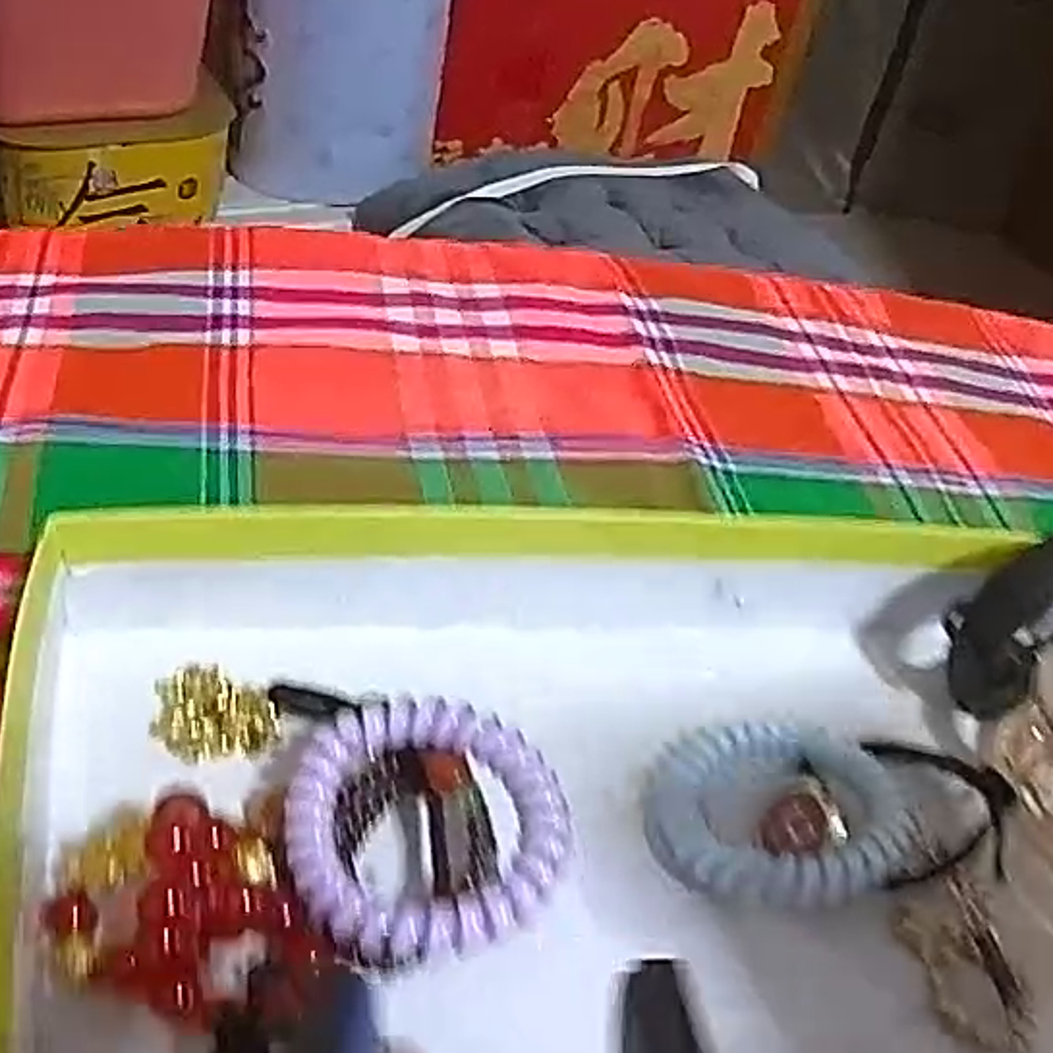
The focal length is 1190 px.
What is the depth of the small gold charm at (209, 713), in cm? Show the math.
Physical size: about 2.6 cm
Opposite edges: (151, 713), (277, 713)
Apparent size = 277 - 151 = 126 px
Distance from the camera = focal length * physical size / apparent size = 1190 * 2.6 / 126 = 24.6 cm
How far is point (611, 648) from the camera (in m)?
0.280
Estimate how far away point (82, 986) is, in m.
0.194
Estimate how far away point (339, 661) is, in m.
0.259
